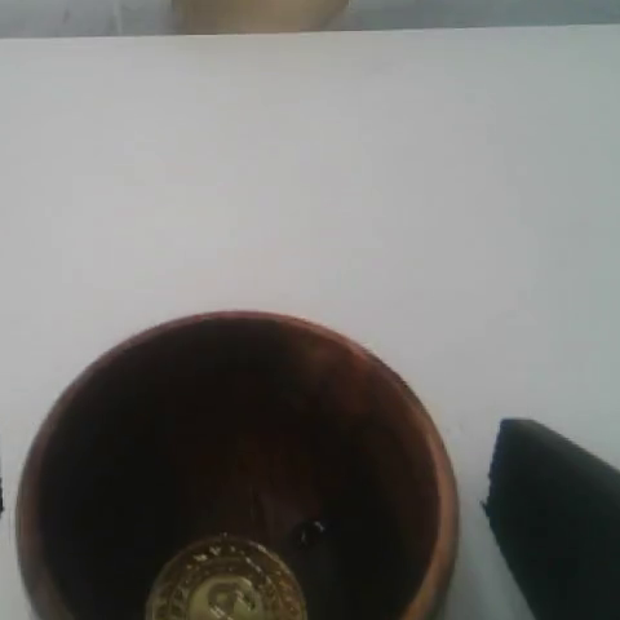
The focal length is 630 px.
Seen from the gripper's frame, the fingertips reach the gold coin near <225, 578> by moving 0.4 cm left, 4.4 cm down and 1.4 cm forward.
